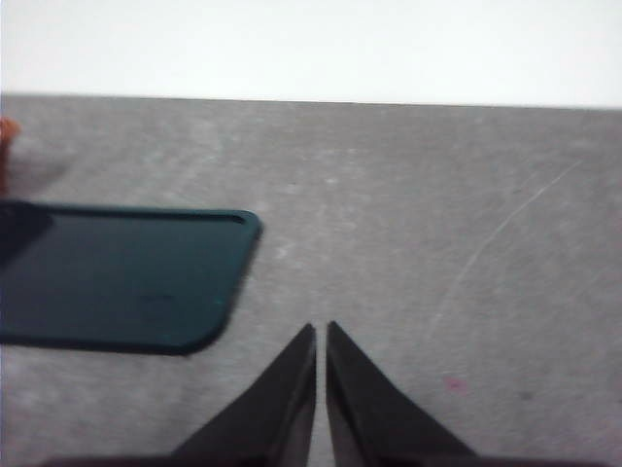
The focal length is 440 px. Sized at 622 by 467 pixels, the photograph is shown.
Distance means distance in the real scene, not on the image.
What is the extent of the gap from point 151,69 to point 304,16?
0.262 meters

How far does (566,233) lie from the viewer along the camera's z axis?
371 mm

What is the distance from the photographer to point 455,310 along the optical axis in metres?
0.296

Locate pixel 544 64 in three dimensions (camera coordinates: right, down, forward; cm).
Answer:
(32.6, -24.2, 63.5)

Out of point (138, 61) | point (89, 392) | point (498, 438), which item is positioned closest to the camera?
point (498, 438)

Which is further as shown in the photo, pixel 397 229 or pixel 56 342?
pixel 397 229

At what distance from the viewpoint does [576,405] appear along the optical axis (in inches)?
9.16

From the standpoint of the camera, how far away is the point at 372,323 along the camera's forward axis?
0.943 ft

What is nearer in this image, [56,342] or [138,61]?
[56,342]

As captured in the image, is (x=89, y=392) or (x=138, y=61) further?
(x=138, y=61)

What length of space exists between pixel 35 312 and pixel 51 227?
118mm

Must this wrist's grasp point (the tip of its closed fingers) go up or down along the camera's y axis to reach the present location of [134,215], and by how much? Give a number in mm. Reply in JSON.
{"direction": "up", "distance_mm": 45}

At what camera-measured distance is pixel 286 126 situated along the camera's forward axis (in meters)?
0.604

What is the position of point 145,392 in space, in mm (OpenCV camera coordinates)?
(-97, 90, 246)

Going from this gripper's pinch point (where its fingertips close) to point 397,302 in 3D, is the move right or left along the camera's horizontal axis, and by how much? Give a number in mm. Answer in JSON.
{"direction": "right", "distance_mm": 54}

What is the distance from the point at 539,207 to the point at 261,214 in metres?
0.257

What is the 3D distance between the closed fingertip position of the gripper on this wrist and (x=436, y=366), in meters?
0.158

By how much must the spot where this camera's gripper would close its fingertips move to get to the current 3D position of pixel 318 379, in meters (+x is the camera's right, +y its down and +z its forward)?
(-0.001, 0.055, 0.128)

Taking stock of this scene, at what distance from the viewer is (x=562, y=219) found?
0.390 metres

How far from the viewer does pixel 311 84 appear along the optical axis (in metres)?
0.687

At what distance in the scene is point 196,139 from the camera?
566 mm

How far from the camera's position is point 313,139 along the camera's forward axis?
22.08 inches

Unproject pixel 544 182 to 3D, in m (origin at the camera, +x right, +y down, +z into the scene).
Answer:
(0.230, -0.051, 0.449)

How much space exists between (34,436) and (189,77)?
598 millimetres

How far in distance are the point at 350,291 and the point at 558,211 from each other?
0.222 m

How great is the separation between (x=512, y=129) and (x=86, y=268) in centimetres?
51.8

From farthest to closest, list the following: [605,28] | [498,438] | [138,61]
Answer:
[138,61] → [605,28] → [498,438]
